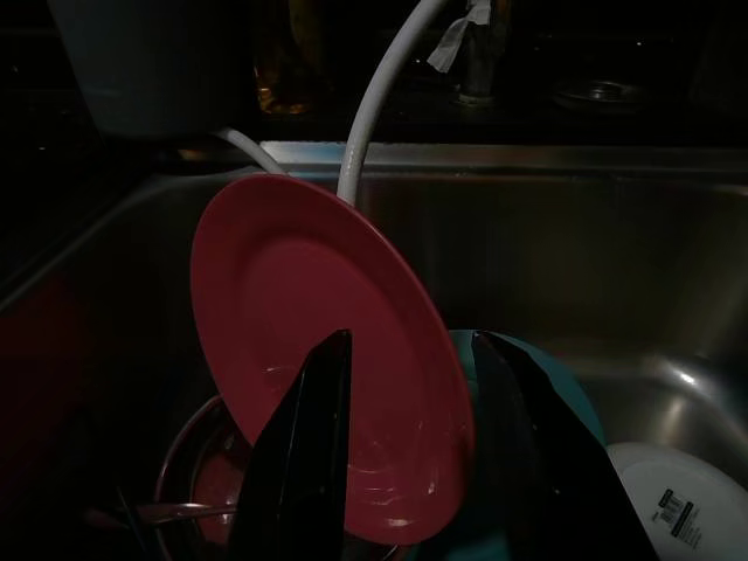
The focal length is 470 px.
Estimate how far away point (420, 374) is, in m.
0.210
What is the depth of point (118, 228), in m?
0.321
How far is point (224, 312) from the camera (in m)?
0.319
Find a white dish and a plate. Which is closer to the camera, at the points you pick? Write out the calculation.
White dish: pixel (678, 496), depth ≈ 31.2 cm
Plate: pixel (305, 305), depth ≈ 25.3 cm
Depths: 25.3 < 31.2
Answer: plate
